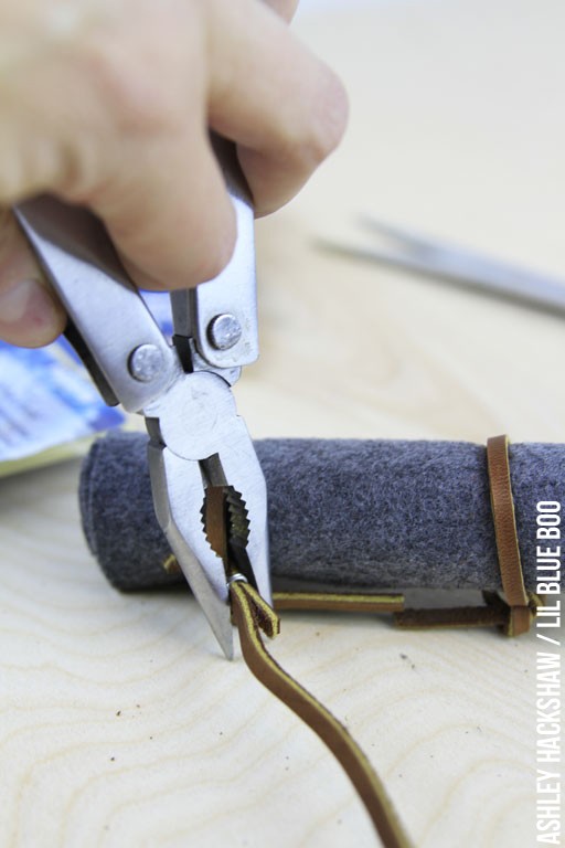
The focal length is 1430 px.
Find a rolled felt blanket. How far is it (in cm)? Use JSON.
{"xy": [338, 512], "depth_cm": 34.3}
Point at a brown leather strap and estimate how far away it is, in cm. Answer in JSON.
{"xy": [507, 534], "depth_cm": 33.2}
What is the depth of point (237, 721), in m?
0.326
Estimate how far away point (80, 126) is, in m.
0.252
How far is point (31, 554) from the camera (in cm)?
38.2
